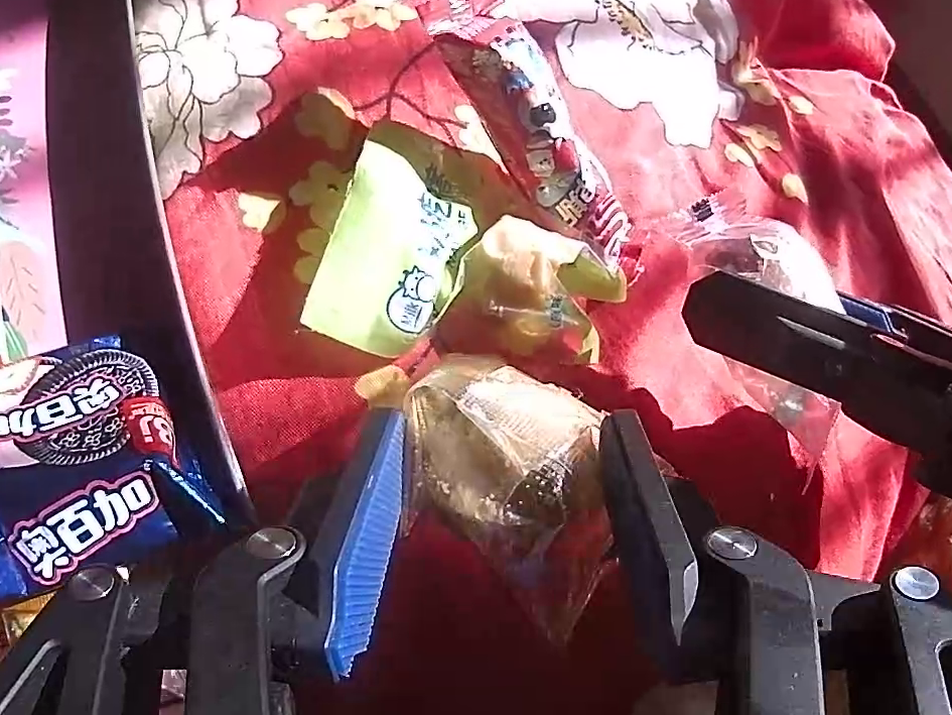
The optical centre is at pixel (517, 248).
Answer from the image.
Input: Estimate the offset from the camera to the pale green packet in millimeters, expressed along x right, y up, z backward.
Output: (-31, 8, -176)
